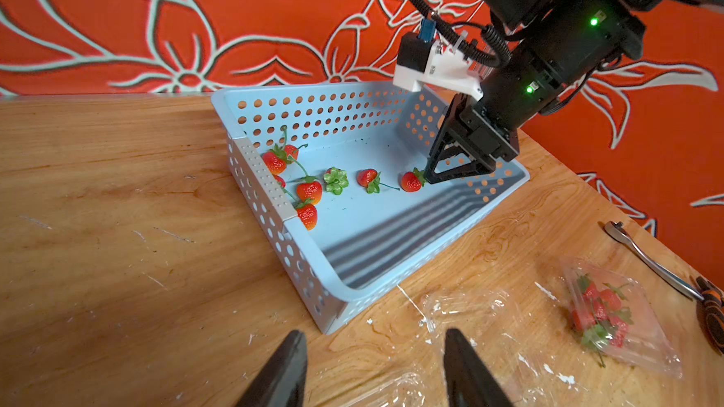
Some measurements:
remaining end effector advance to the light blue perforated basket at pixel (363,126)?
approx. 32.0 cm
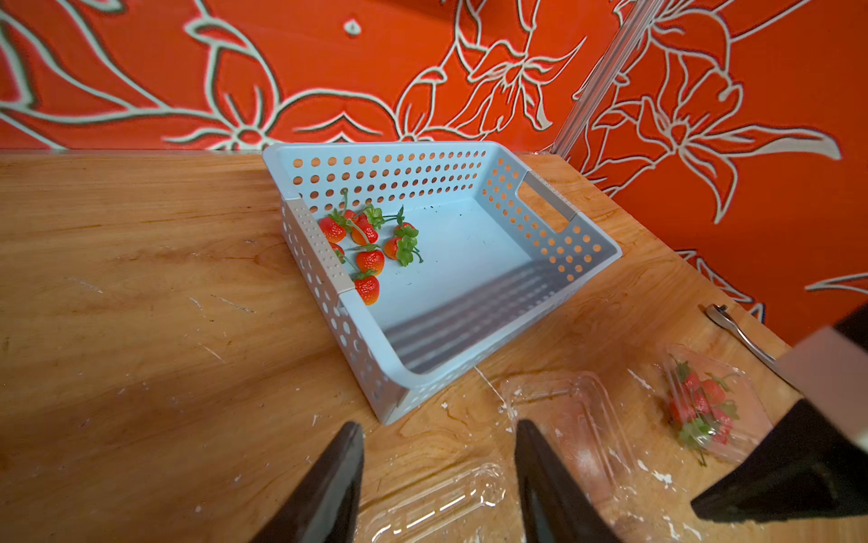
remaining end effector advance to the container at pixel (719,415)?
approx. 13.3 cm
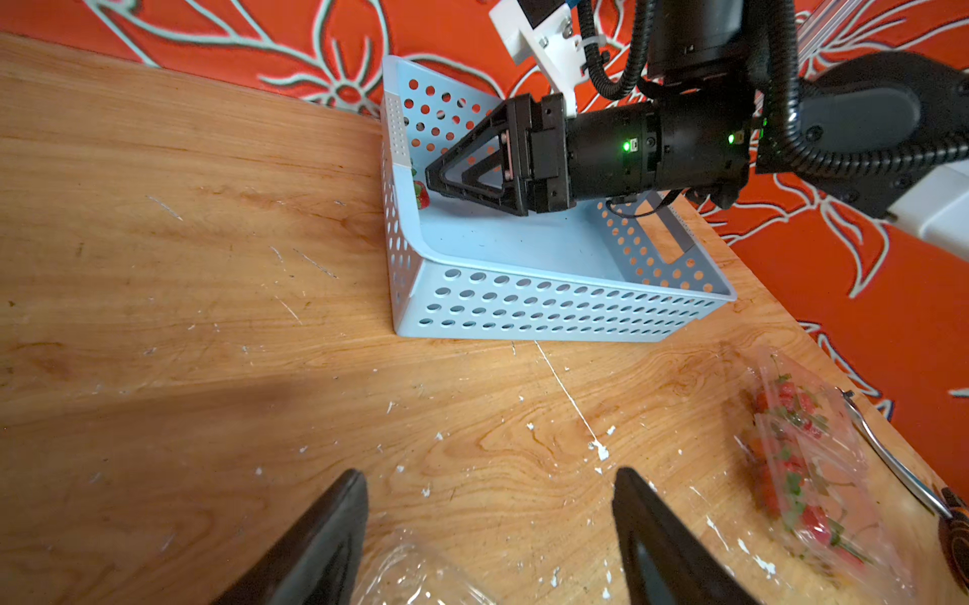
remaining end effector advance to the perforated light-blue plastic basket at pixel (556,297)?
approx. 13.4 cm
